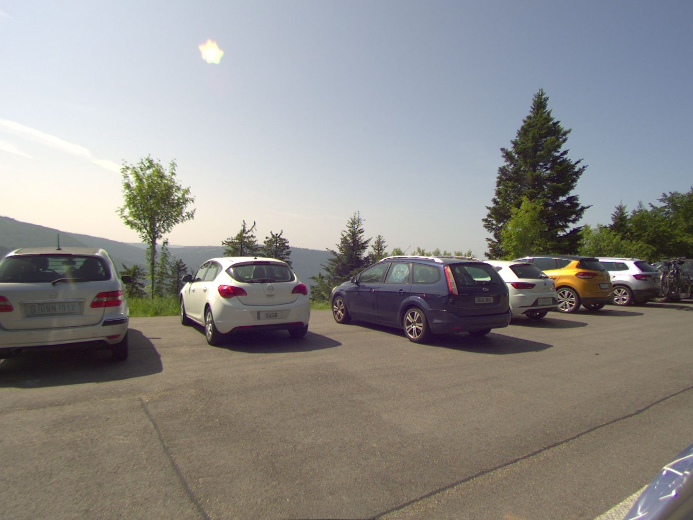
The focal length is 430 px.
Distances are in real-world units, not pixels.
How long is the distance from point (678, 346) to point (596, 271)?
4965mm

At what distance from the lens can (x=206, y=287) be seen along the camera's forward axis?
7.58 meters

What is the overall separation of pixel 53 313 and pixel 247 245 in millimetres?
66914

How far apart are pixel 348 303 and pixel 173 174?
7.19m

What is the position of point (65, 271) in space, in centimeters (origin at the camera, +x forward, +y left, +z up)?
(592, 396, -16)

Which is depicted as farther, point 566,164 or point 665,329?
point 566,164

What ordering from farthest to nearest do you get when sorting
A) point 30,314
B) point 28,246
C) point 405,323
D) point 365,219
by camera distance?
point 365,219, point 405,323, point 28,246, point 30,314

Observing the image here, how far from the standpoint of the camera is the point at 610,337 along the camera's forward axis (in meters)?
8.27

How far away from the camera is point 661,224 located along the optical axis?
43867 millimetres

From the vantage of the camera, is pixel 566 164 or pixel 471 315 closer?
pixel 471 315

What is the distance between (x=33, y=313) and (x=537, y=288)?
9.44m

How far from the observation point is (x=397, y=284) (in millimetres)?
8204

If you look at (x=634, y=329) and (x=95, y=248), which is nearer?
(x=95, y=248)

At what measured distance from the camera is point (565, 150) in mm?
26594

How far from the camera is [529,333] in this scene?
28.4ft

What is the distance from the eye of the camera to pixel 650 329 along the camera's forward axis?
9261mm

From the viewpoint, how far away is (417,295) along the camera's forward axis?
7714 mm

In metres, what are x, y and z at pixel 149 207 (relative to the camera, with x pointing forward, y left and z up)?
(12.83, 5.99, 1.52)

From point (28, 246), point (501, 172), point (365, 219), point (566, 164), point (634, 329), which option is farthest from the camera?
point (365, 219)

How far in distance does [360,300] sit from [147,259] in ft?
25.0

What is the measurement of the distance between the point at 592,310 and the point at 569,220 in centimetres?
1581

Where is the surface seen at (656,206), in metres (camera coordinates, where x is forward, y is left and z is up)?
(45.06, -31.71, 5.30)

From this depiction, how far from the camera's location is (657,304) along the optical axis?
1446 centimetres
